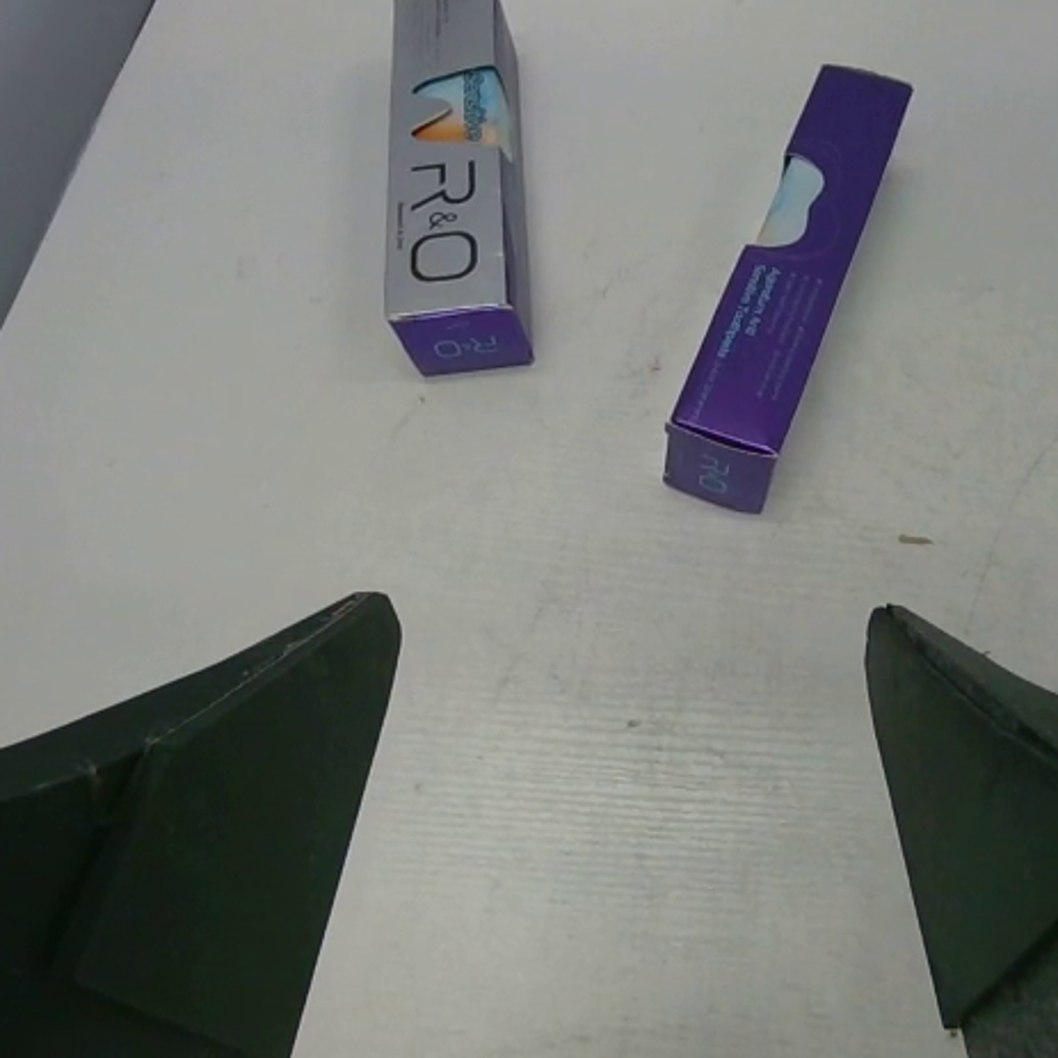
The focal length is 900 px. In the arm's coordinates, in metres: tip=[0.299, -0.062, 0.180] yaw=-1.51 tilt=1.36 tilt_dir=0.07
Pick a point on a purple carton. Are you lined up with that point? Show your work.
Purple carton: at (766, 332)
Where the gripper would land if it went straight down: (655, 798)
Offset right in the image ≈ 0.038 m
Offset up in the image ≈ 0.149 m
Image right, in the arm's axes = (cos(yaw), sin(yaw)) = (cos(-1.51), sin(-1.51)) = (0.061, -0.998)
Image up, in the arm's axes = (-sin(yaw), cos(yaw)) = (0.998, 0.061)
Move = offset right × image right + offset up × image up = 0.038 × (0.061, -0.998) + 0.149 × (0.998, 0.061) = (0.151, -0.029) m
Goal = tip + move = (0.299, -0.062) + (0.151, -0.029) = (0.450, -0.091) m
Length of the move = √(0.151² + (-0.029)²) = 0.154 m
Lined up (within 0.02 m)? 0.154 ≥ 0.02, so no
